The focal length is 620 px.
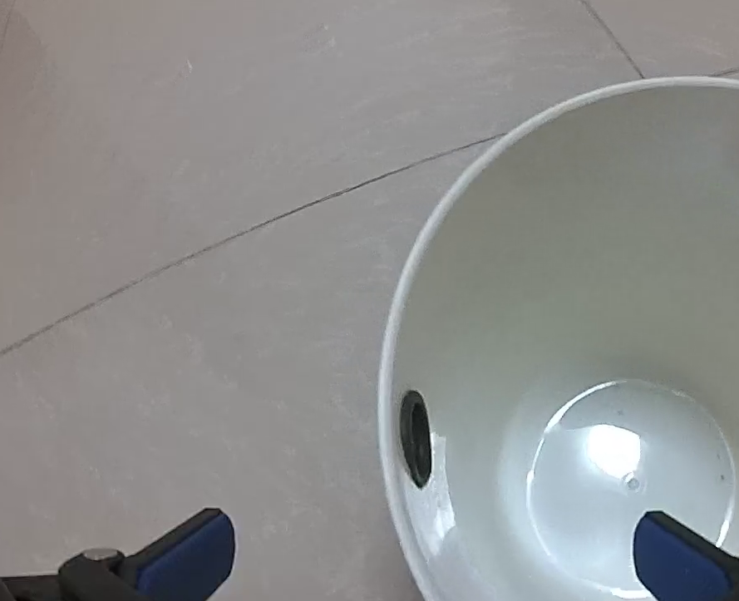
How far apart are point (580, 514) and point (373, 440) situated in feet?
0.529

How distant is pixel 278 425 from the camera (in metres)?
0.478

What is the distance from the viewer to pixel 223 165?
0.595 metres

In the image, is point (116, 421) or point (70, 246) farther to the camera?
point (70, 246)

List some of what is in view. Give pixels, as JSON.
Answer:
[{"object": "white bin", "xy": [707, 342]}]

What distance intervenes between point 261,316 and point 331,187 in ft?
0.429

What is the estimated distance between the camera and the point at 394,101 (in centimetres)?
58.1

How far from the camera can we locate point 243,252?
0.547m

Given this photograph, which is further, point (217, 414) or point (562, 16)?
point (562, 16)

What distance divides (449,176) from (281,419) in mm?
247

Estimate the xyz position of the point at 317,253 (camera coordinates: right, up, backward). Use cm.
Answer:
(-4.4, 4.0, -53.0)

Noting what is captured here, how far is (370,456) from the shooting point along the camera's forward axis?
45.1cm

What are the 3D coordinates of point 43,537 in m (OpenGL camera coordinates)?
(-0.302, -0.203, -0.487)

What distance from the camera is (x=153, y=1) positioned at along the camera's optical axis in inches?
29.72

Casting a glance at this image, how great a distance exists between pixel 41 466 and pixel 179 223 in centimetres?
26.3

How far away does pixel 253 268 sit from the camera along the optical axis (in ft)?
1.768

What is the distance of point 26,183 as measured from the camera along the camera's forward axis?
668 millimetres

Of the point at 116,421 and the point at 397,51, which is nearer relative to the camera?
the point at 116,421
